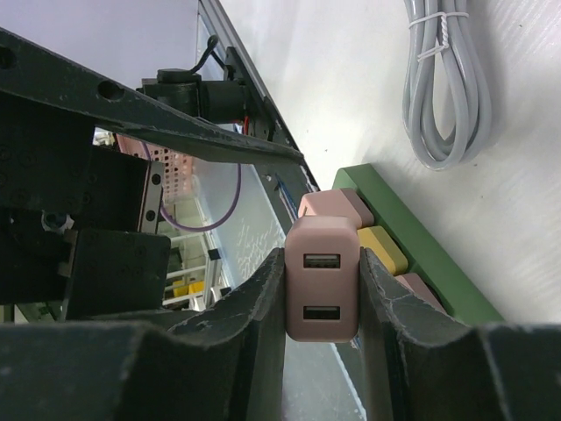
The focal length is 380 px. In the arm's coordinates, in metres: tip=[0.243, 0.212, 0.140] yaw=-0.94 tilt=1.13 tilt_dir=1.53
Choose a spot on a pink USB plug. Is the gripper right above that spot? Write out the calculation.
Pink USB plug: at (323, 294)
Where the gripper would land: (524, 206)
Gap right in the picture ≈ 0.021 m, ignoring height (the point only appears left of the landing spot because of the viewpoint)
Gap up in the picture ≈ -0.004 m
Picture right, in the arm's axes = (cos(yaw), sin(yaw)) = (cos(-0.94), sin(-0.94)) = (0.590, -0.808)
Picture up, in the arm's axes = (-sin(yaw), cos(yaw)) = (0.808, 0.590)
Move = gap right · picture right + gap up · picture up = 0.021 · (0.590, -0.808) + (-0.004) · (0.808, 0.590) = (0.009, -0.019) m
Goal = tip + move = (0.243, 0.212) + (0.009, -0.019) = (0.252, 0.193) m
Length of the move = √(0.009² + (-0.019)²) = 0.021 m
Lined up (within 0.02 m)? 0.021 ≥ 0.02, so no
